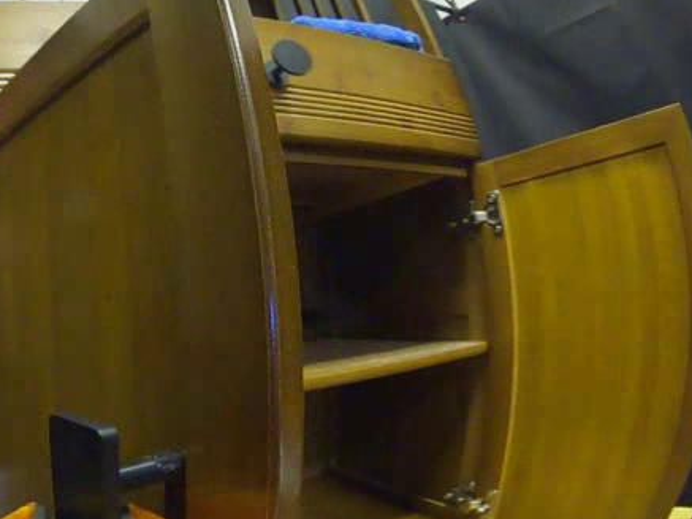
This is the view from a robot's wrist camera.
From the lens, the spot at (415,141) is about 51.9 cm away.
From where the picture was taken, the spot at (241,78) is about 14.2 cm away.
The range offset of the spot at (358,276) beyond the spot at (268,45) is 35.1 cm.
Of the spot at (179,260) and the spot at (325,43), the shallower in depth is the spot at (179,260).
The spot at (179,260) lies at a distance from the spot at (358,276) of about 64.7 cm.
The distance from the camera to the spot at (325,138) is 45.2 cm.
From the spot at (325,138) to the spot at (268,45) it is 11.4 cm.
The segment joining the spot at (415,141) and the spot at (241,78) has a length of 39.9 cm.
